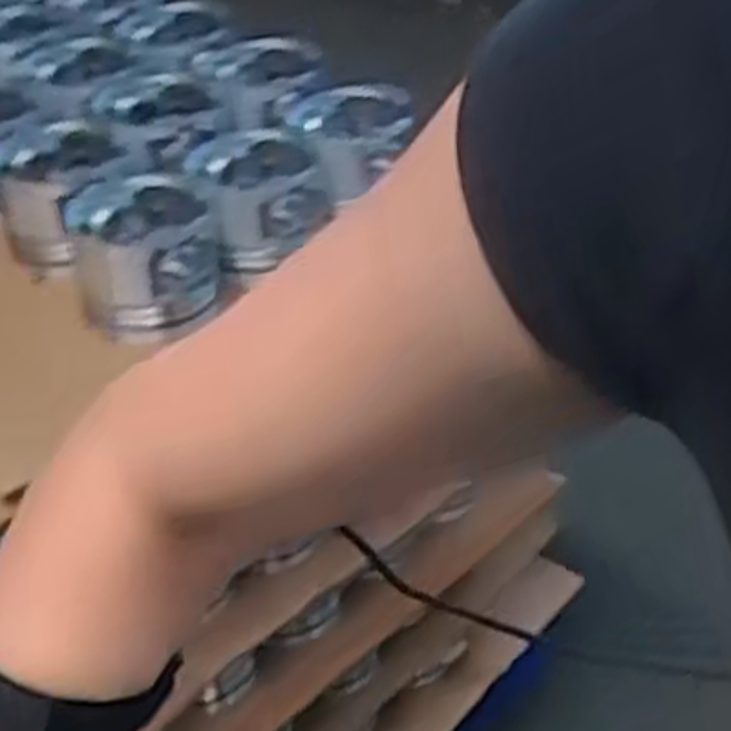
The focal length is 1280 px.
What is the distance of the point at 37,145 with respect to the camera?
3.800ft

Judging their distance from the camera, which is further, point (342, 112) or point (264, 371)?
point (342, 112)

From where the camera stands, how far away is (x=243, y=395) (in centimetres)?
35.8

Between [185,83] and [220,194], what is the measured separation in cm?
21.8

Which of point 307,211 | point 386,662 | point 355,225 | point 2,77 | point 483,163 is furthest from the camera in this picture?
point 386,662

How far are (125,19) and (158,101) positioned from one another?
214 mm

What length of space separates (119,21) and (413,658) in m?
0.764

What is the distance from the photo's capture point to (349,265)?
33.3cm

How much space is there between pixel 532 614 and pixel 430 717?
200mm

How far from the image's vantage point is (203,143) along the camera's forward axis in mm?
1150

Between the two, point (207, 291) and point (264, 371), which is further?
point (207, 291)

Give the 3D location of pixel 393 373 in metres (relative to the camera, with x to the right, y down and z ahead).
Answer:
(0.007, 0.002, 0.332)

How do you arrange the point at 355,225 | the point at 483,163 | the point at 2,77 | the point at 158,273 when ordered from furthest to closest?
the point at 2,77 > the point at 158,273 > the point at 355,225 > the point at 483,163

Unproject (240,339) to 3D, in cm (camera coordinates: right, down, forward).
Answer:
(-3.5, -0.7, 35.8)

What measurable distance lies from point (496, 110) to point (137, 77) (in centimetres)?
103.4

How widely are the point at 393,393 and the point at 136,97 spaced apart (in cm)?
95.4

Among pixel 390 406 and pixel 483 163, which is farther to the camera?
pixel 390 406

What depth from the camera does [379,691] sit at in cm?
140.6

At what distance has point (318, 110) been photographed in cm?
121.0

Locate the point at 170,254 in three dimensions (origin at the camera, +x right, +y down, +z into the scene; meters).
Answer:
(-0.153, -0.086, 1.019)

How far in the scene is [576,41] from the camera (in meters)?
0.257

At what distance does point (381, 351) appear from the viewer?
330 mm

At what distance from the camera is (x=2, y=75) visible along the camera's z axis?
1266 mm
